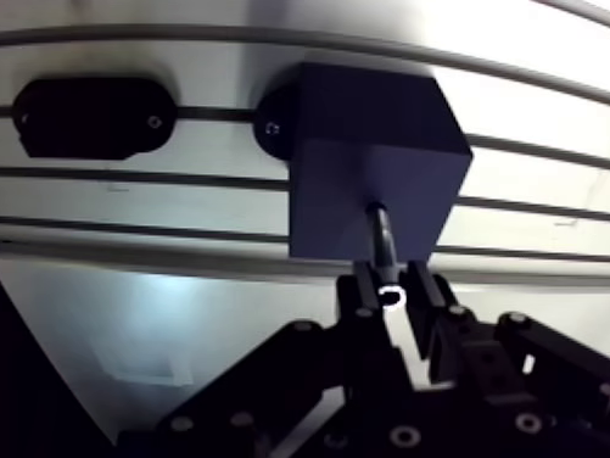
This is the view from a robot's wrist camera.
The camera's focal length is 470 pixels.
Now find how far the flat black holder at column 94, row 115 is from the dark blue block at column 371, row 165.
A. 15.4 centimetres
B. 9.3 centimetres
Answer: A
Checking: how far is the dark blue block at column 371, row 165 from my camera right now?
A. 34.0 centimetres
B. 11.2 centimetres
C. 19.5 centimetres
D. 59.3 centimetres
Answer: C
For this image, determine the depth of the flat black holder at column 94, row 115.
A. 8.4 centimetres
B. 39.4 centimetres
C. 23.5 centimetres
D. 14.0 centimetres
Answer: C
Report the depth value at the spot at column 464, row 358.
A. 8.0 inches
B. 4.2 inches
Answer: B
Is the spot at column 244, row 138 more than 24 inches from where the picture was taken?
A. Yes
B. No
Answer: B
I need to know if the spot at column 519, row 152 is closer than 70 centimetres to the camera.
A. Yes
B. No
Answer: A
